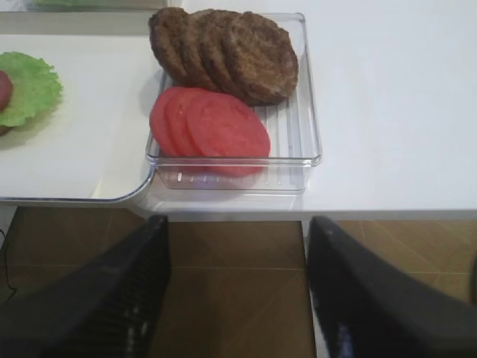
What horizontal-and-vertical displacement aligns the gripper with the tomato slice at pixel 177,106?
It needs 1.9 inches left and 0.3 inches up.
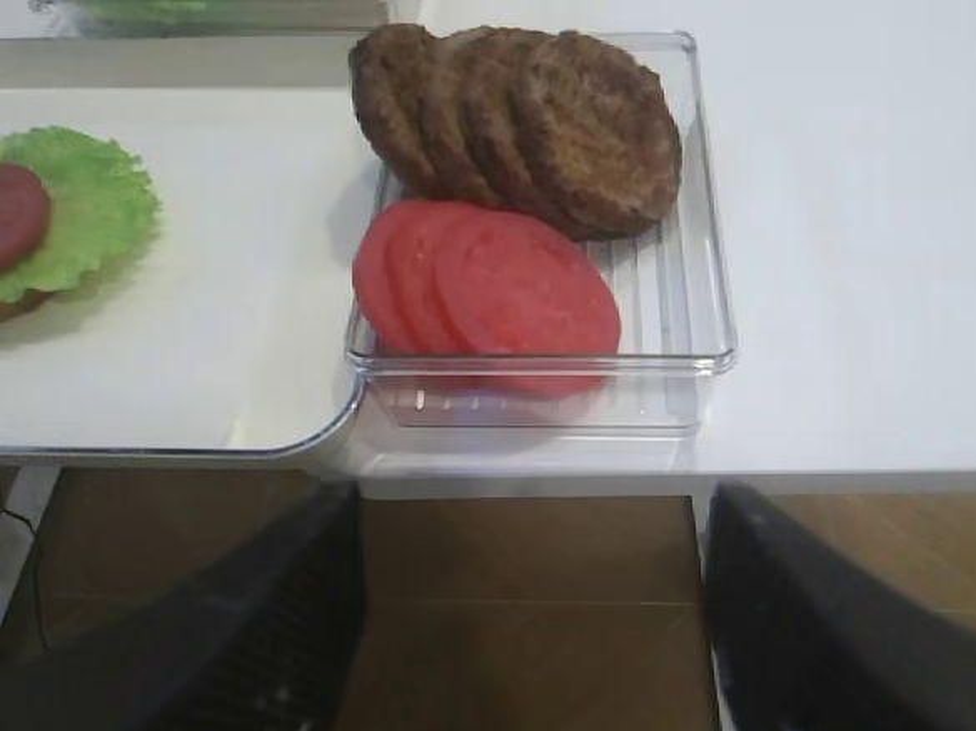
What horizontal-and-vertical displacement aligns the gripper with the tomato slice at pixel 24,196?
It needs 8.5 inches left and 0.4 inches up.
